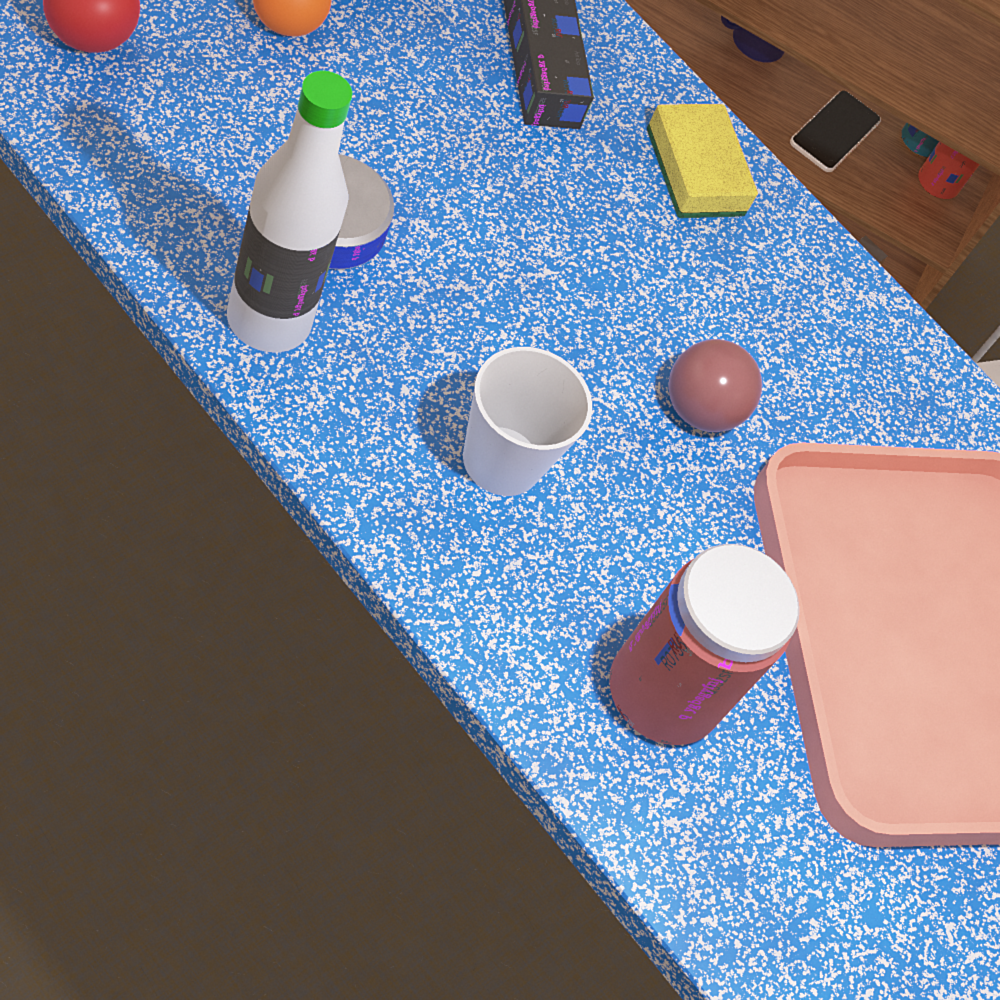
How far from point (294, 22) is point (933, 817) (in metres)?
0.744

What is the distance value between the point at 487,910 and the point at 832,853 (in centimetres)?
98.0

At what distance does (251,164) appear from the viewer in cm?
129.3

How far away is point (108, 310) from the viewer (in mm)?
2332

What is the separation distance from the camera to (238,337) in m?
1.213

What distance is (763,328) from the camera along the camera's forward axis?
1.343 metres

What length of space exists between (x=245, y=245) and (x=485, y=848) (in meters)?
1.119

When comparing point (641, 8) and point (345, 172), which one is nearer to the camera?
point (345, 172)

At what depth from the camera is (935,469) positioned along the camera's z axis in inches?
51.49

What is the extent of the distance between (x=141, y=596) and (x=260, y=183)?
1122mm

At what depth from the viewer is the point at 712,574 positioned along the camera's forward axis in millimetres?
1046

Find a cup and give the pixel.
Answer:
(527,413)

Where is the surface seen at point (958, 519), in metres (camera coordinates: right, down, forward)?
(0.338, 0.014, 1.295)

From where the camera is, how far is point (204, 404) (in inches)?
47.49

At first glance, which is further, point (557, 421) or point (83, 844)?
point (83, 844)

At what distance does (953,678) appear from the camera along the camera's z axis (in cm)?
122.2

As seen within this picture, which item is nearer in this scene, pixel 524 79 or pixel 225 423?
pixel 225 423

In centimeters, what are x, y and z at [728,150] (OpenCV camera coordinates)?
(18.1, -27.6, 138.7)

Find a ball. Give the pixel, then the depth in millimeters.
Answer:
[715,385], 1226 millimeters
